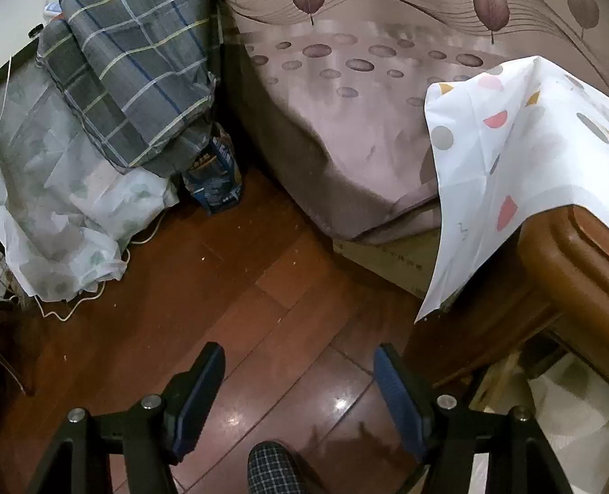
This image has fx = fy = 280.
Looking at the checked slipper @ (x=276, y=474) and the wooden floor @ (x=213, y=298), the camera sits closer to the checked slipper.
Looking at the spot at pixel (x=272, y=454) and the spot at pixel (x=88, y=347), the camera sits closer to the spot at pixel (x=272, y=454).
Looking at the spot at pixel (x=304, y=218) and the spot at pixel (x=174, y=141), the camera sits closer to the spot at pixel (x=174, y=141).
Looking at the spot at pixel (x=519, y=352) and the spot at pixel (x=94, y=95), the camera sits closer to the spot at pixel (x=519, y=352).
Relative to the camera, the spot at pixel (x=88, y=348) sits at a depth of 22.8in.
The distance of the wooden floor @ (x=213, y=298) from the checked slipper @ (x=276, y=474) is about 16.4in.
